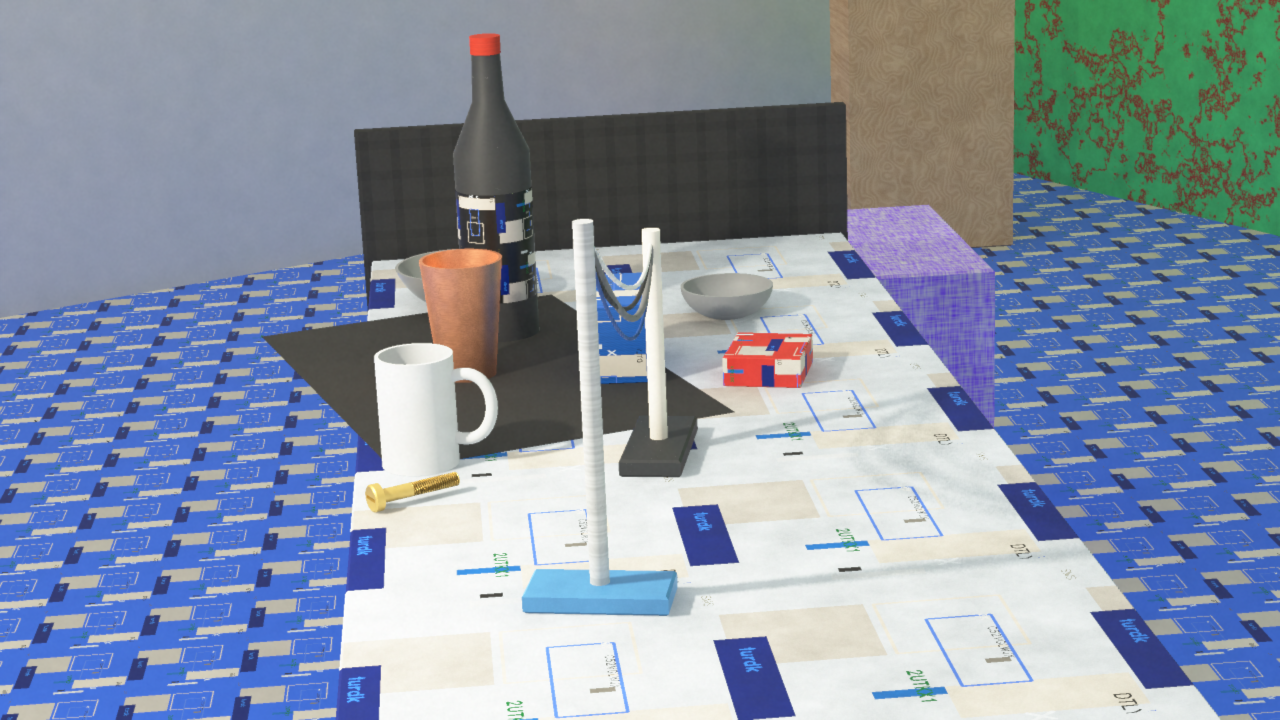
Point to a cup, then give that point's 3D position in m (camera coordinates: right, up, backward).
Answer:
(464,305), at (-0.163, 0.051, -2.103)

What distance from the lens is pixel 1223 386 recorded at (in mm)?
4196

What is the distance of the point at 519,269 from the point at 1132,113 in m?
3.654

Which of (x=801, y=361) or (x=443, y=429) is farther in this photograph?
(x=801, y=361)

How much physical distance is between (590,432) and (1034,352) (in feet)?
9.826

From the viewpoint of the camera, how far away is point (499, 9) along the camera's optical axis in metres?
5.495

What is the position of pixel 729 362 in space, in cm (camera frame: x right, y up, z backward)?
(8.2, -0.2, -208.3)

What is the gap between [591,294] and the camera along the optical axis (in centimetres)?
154.1

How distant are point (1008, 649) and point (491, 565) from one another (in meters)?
0.402

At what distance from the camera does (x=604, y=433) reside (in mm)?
1972

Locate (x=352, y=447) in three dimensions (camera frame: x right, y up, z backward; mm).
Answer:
(-516, -157, -4057)

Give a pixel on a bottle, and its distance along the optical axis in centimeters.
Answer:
[497, 191], 221.6 centimeters

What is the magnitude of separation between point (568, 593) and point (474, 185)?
0.719 meters

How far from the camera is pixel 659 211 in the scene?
2640mm

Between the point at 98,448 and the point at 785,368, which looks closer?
the point at 785,368

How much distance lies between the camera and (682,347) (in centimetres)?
221.8

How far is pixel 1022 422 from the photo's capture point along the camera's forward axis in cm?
404.3

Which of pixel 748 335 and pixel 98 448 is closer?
pixel 748 335

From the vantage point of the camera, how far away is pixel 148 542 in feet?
11.941
